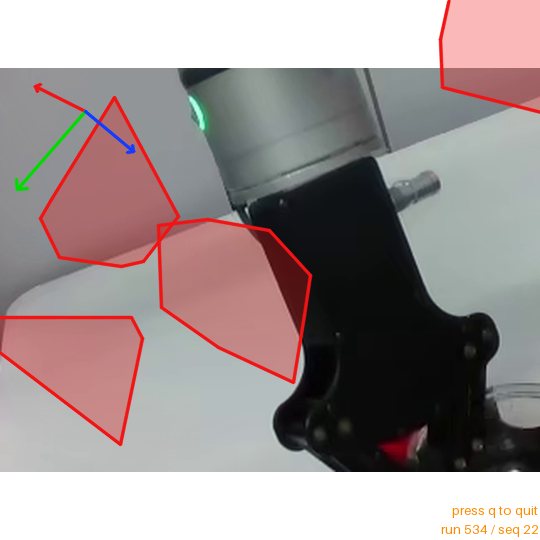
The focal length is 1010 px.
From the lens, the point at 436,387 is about 37.3 centimeters away.
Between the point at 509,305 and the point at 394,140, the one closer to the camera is the point at 509,305.
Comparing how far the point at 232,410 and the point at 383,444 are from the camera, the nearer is the point at 383,444.
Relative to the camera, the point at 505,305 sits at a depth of 55.6 centimeters.
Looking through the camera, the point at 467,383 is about 37.8 centimeters away.
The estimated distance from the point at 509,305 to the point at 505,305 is 0.2 centimeters.
